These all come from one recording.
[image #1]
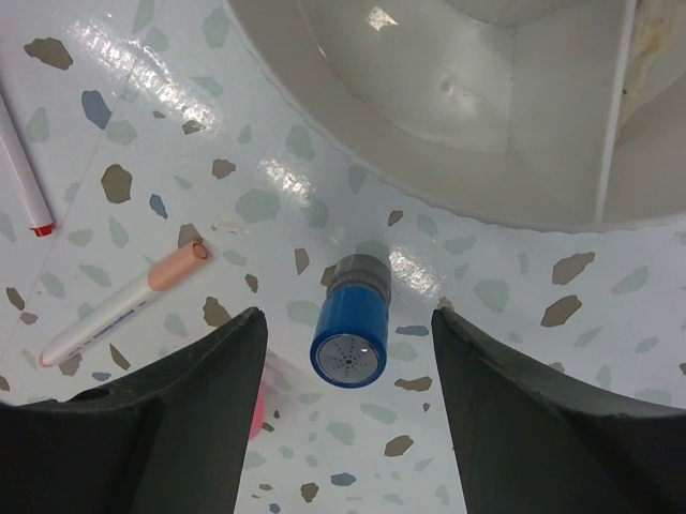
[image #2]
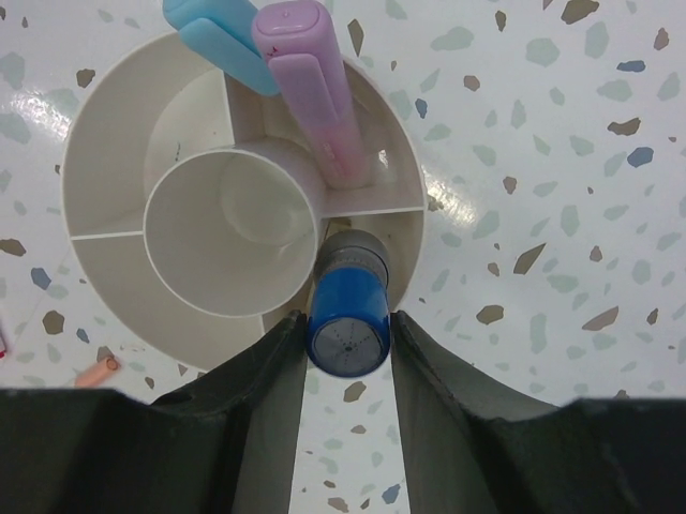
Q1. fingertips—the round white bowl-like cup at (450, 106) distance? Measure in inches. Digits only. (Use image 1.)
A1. 3.2

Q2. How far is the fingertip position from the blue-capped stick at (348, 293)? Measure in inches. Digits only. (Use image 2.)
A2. 0.6

